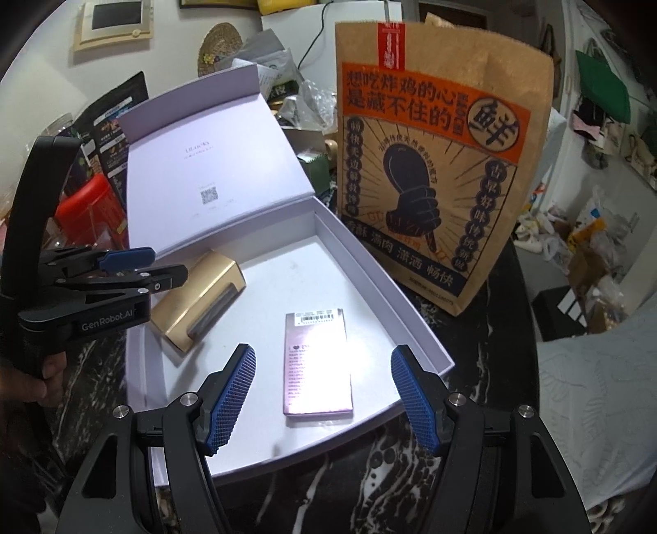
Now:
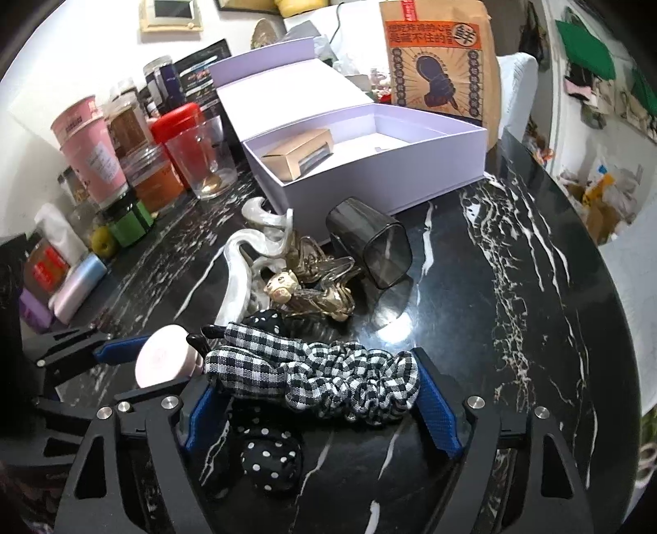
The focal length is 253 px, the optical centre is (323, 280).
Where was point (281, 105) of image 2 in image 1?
[185, 199]
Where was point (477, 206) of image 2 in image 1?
[387, 468]
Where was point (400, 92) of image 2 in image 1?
[351, 194]
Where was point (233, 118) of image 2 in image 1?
[130, 217]
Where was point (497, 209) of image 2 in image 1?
[413, 473]
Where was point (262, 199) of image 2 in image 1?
hidden
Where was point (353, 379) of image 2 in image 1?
out of view
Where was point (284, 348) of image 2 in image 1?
out of view
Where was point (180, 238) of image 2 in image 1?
[93, 385]
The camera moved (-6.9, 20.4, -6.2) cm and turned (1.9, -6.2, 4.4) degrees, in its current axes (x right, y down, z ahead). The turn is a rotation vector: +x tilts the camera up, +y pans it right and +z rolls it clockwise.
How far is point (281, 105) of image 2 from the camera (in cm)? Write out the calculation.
Same point in image 1: (185, 199)
Lens distortion: too large to triangulate
Estimated depth ≈ 32.7 cm
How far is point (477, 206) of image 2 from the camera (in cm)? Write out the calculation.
Same point in image 1: (387, 468)
Lens distortion: too large to triangulate
Estimated depth ≈ 19.2 cm
